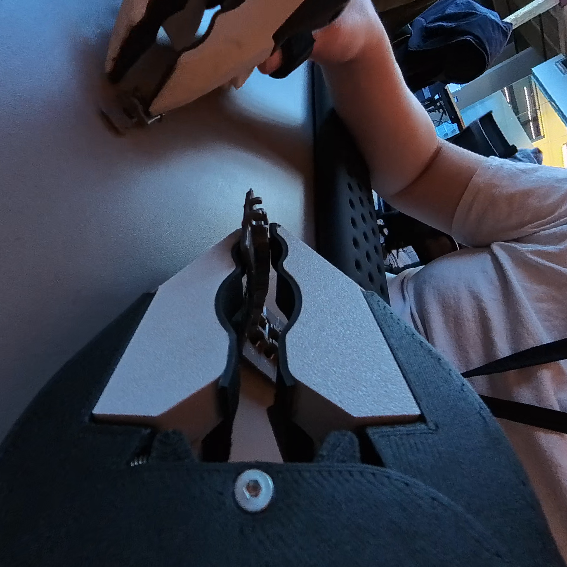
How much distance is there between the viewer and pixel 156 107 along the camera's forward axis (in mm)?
139

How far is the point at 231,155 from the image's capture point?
0.661 feet

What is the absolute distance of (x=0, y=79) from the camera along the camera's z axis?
0.327ft

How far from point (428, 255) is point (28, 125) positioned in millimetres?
1676

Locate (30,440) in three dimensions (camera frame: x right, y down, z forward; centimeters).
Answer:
(-4.6, 2.8, 6.0)

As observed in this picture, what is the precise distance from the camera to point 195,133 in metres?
0.178

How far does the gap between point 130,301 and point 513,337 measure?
12.97 inches

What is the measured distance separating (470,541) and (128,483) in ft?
0.162

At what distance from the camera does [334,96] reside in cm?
32.1

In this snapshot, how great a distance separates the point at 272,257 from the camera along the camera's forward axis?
129 mm

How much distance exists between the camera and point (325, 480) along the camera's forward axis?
0.178 ft

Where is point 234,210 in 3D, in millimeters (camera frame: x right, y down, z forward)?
(-30, -44, 189)

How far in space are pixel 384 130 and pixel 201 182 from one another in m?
0.245

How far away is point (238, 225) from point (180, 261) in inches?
2.10

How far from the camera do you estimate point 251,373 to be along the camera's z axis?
0.165 m

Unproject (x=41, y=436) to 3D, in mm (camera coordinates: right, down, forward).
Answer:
(-45, 28, 61)

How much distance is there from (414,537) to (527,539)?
0.018 meters

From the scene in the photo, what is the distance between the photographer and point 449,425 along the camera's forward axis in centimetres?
6.7
